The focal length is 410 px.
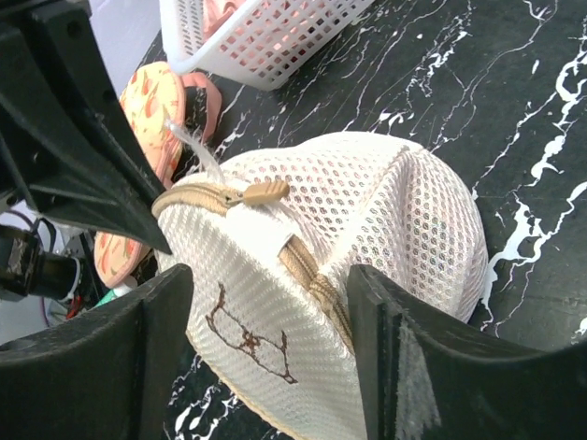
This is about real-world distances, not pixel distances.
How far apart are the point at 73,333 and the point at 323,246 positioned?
3.79 inches

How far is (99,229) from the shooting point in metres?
0.22

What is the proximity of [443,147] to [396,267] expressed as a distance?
15.2cm

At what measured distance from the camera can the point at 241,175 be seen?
0.18m

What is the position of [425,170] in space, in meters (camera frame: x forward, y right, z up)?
(0.194, 0.063, 0.024)

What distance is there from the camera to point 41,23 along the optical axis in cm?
17.0

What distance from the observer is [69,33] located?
0.592 feet

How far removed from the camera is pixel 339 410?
0.17 meters

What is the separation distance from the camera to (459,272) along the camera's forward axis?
18.4cm

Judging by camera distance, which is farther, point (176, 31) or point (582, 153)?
point (176, 31)

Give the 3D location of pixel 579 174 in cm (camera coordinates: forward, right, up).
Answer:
(22.6, 16.0, 2.6)

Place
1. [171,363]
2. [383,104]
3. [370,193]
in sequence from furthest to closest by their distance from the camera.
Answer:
1. [383,104]
2. [370,193]
3. [171,363]

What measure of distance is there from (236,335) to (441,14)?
29.6 centimetres

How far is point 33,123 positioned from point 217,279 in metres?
0.10

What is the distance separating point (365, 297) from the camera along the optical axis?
0.11 meters

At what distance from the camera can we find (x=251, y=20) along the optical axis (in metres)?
0.33

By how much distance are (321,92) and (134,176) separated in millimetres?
234

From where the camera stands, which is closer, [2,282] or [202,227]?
[202,227]

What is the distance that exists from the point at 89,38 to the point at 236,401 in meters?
0.28

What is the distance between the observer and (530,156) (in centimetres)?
24.6

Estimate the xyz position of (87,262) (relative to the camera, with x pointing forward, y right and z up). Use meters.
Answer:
(0.579, -0.297, -0.062)

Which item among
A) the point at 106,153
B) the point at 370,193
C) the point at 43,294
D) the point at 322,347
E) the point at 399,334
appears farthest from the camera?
the point at 43,294

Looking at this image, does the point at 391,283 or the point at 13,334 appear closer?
the point at 391,283
